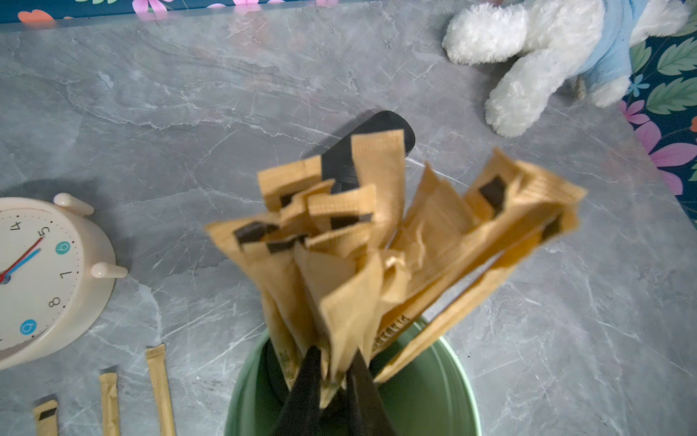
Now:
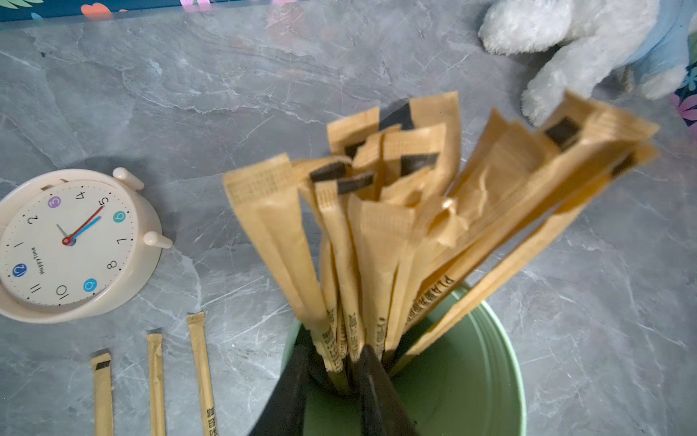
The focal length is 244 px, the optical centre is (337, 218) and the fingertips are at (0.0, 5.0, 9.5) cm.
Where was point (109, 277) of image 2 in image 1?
[51, 316]
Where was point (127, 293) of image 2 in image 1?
[74, 331]
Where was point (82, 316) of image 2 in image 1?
[21, 362]
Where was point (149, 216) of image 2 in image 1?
[98, 244]
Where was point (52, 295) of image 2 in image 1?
out of view
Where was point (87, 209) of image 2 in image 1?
[24, 241]
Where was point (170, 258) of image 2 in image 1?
[125, 288]
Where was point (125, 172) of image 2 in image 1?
[69, 197]
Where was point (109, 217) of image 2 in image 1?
[50, 249]
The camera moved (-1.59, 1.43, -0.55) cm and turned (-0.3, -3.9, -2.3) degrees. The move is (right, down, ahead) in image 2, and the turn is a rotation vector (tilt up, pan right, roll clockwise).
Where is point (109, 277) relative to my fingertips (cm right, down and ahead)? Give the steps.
Match in image 1: (51, 316)
Lens distortion: small
With the camera's turn undone = (51, 316) rotated by (0.3, 3.9, 2.3) degrees = (85, 297)
Parallax in x = 85 - 109 = -24 px
Pixels from centre = 85 - 337 = -252 px
Depth = (focal length * move right - pixels from centre * move ahead) / parallax = (244 * (-1.59) - (-252) * (-0.55)) / (-24) = (-387.96 - 138.6) / (-24) = -526.56 / (-24) = 21.9 cm
Right of the camera ~ -20.5 cm
Down from the camera ~ 5.0 cm
From the fingertips = (right, down, depth) - fingertips = (-20.5, 5.0, 21.9) - (0.0, 5.0, 9.5) = (-20.5, 0.0, 12.4) cm
Is that point where the fingertips would close? no
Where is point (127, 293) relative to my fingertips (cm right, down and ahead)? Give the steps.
Match in image 1: (74, 331)
Lens distortion: small
With the camera's turn undone = (74, 331) rotated by (0.3, 3.9, 2.3) degrees = (104, 312)
Parallax in x = 104 - 127 = -23 px
Pixels from centre = 104 - 337 = -233 px
Depth = (focal length * move right - pixels from centre * move ahead) / parallax = (244 * (-1.59) - (-233) * (-0.55)) / (-23) = (-387.96 - 128.15) / (-23) = -516.11 / (-23) = 22.4 cm
Right of the camera ~ -19.3 cm
Down from the camera ~ 6.4 cm
From the fingertips = (right, down, depth) - fingertips = (-19.3, 6.4, 22.4) - (0.0, 5.0, 9.5) = (-19.3, 1.4, 12.9) cm
Is that point where the fingertips would close? no
